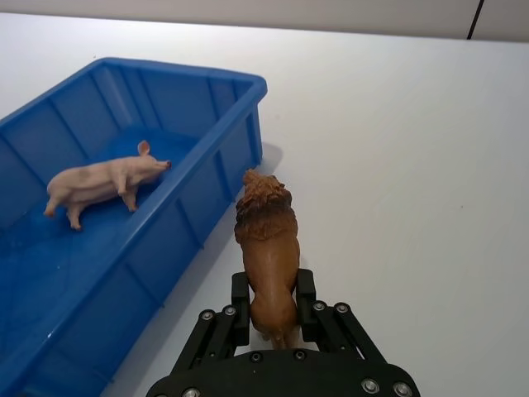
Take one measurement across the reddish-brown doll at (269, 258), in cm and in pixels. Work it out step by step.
True span ≈ 2.9 cm
Edges: (243, 261), (299, 256)
Apparent span = √((299 − 243)² + (261 − 256)²) = 56 px
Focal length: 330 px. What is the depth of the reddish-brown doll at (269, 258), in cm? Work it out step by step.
Distance = focal length × true span / apparent span = 330 × 2.9 / 56 = 17.1 cm
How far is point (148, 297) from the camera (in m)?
0.189
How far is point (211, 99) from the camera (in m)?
0.279
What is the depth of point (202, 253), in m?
0.230
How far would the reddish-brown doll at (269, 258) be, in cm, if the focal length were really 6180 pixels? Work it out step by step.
Distance = focal length × true span / apparent span = 6180 × 2.9 / 56 = 320.0 cm
